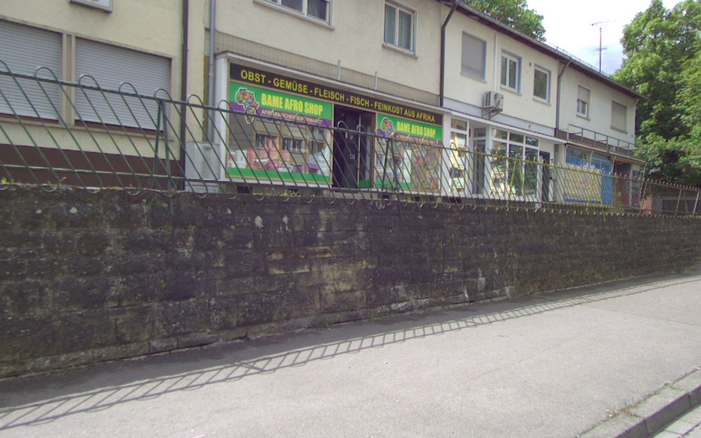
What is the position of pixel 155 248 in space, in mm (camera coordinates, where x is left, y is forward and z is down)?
(1797, 4844, 261)

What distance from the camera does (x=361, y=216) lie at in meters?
6.81

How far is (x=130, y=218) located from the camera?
4661mm

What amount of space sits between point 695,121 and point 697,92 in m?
1.48

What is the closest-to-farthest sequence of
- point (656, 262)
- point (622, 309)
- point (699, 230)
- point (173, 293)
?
point (173, 293)
point (622, 309)
point (656, 262)
point (699, 230)

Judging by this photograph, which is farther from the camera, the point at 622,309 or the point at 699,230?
the point at 699,230

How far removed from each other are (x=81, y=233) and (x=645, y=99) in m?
37.3

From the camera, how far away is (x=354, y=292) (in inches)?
259

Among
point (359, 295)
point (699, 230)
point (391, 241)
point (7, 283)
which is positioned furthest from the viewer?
point (699, 230)

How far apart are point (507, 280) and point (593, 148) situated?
18.6m

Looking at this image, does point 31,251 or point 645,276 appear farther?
point 645,276

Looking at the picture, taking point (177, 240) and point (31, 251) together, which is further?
point (177, 240)

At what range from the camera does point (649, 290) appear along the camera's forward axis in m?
10.8

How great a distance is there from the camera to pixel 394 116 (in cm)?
1509

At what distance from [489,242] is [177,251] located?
219 inches

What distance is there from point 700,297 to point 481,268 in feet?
15.3

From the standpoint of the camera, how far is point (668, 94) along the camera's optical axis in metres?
33.2

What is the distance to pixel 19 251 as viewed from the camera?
404 cm

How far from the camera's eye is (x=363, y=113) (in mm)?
14947

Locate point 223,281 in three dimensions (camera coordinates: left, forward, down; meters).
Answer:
(1.27, 5.28, 0.60)

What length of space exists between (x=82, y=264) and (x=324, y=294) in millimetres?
2757

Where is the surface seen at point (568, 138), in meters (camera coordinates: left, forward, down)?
(-8.97, 22.80, -3.19)

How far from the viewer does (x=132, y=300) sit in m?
4.59
